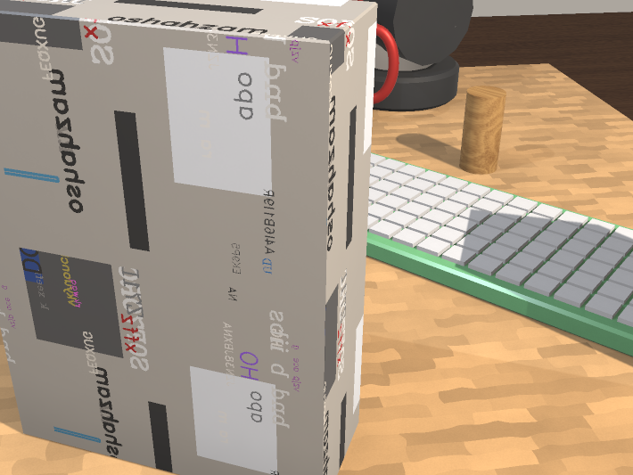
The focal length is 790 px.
How distant is the surface at (288,201) from the box at (175,218)? Roughly is fine.
Answer: 5 centimetres
In terms of distance to the camera, which is greater: the box at (175,218) or the keyboard at (522,256)?
Answer: the keyboard
In the actual world, the keyboard at (522,256) is how far from the cylinder at (482,129)? Roughly is fine.
Answer: 17 centimetres
I want to know how far the surface at (622,288) is from the camera. Roughly is fine.
Answer: 48 centimetres
